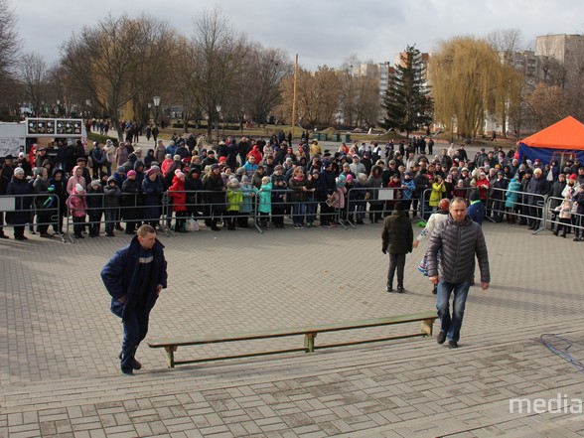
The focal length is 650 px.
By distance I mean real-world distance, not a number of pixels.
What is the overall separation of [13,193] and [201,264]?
483 centimetres

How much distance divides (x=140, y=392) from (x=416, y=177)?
14123 millimetres

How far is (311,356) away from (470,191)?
509 inches

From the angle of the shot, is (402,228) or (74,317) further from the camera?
(402,228)

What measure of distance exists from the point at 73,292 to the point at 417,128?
205 feet

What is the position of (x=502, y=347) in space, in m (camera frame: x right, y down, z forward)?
(2.73, 1.67, 8.39)

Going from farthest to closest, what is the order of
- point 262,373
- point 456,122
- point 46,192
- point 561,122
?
point 456,122 > point 561,122 > point 46,192 > point 262,373

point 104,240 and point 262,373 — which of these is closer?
point 262,373

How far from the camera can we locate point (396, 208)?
11.7 meters

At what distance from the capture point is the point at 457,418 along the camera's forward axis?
618 cm

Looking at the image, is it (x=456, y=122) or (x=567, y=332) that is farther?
(x=456, y=122)

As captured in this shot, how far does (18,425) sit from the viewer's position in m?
5.60

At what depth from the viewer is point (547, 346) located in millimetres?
8418

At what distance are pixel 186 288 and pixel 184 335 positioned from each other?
2.51m

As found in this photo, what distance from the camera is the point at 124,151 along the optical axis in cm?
2363

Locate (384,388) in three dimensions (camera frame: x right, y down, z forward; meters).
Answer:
(0.98, 1.79, 6.83)

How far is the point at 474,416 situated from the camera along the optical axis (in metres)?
6.25

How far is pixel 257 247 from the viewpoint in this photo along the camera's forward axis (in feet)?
49.2

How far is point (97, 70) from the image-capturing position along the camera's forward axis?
52529mm

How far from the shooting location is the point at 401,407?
20.9ft

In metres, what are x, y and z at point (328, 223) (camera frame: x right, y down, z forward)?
(1.03, 0.14, 18.31)

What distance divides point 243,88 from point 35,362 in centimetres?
6690

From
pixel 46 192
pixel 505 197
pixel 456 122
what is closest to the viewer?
pixel 46 192
